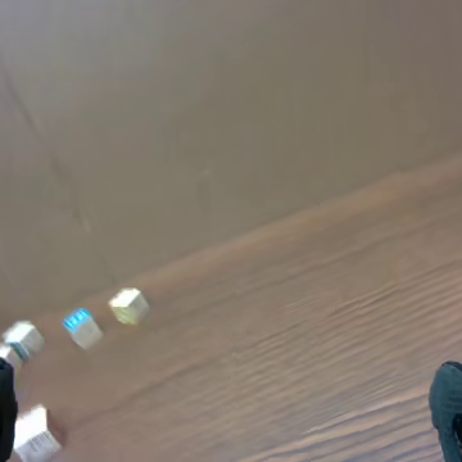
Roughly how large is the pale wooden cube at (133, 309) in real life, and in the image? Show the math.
True size ≈ 4.4 cm
Opposite edges: (117, 294), (142, 318)
Size in pixels = √((142 − 117)² + (318 − 294)²) = 35 px
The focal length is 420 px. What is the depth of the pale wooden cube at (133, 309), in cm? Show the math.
Distance from the camera = focal length × true size ÷ size in pixels = 420 × 4.4 ÷ 35 = 52.8 cm
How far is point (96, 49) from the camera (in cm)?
52.7
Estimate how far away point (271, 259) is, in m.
0.535
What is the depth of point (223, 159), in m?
0.597
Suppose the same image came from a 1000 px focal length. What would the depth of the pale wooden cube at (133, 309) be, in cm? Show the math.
Distance from the camera = focal length × true size ÷ size in pixels = 1000 × 4.4 ÷ 35 = 125.7 cm
